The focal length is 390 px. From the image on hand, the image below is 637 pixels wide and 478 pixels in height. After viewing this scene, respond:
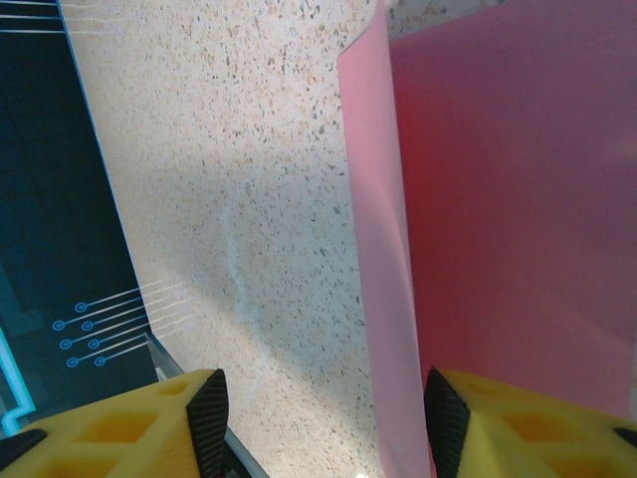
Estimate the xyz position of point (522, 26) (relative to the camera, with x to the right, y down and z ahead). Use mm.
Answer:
(50, -54, 95)

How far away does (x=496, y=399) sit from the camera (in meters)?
0.072

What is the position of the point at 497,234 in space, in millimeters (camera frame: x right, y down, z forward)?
(53, -3, 117)

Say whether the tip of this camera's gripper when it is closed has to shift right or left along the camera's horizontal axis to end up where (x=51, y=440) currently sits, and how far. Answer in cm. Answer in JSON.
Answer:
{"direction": "left", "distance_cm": 4.4}

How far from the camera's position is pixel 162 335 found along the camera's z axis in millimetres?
608

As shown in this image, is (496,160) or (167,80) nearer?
(496,160)

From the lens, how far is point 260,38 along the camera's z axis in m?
0.183

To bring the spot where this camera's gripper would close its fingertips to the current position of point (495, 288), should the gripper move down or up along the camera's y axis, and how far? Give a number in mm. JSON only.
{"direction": "up", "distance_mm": 20}

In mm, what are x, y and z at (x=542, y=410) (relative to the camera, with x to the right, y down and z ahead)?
(40, 30, 69)

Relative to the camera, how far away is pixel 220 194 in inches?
10.73

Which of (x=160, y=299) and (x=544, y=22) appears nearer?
(x=544, y=22)

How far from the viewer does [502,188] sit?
4.39 inches

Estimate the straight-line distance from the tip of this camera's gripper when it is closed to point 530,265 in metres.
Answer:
0.068

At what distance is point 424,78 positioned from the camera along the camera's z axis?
0.397 feet

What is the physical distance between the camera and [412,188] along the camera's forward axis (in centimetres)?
13.7

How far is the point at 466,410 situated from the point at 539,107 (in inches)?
3.00

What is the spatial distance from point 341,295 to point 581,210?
4.47 inches

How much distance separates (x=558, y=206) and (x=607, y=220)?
0.011 m

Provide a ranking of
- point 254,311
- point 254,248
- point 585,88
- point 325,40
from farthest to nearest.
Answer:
point 254,311 → point 254,248 → point 325,40 → point 585,88

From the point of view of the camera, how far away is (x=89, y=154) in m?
0.634

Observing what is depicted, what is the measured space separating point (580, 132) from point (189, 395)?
0.345ft

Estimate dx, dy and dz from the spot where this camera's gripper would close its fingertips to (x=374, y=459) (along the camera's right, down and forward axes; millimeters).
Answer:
(28, 82, 116)

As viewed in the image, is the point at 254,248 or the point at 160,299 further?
the point at 160,299

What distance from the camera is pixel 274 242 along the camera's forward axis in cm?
22.9

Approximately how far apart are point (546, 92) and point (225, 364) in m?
0.357

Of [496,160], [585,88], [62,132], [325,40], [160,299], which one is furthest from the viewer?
[62,132]

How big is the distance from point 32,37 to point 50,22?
0.114 feet
